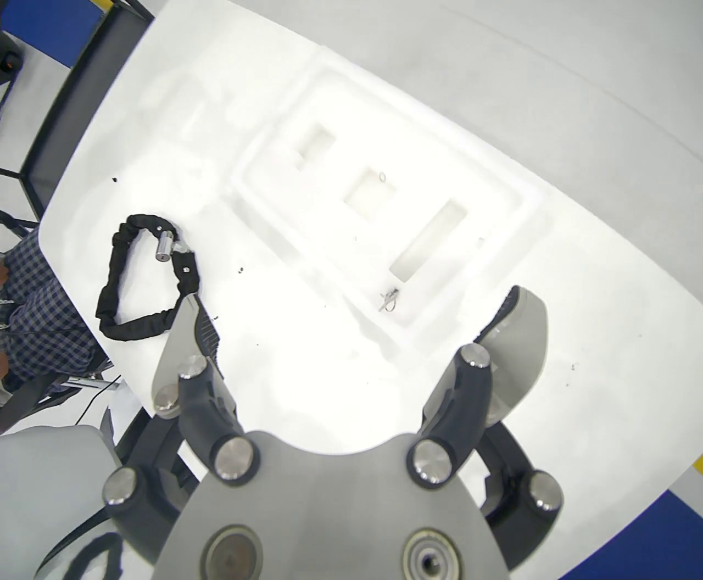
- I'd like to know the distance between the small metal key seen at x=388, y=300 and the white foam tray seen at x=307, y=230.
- 5 in
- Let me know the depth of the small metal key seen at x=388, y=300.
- 11 in
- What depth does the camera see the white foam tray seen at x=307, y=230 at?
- 12 in
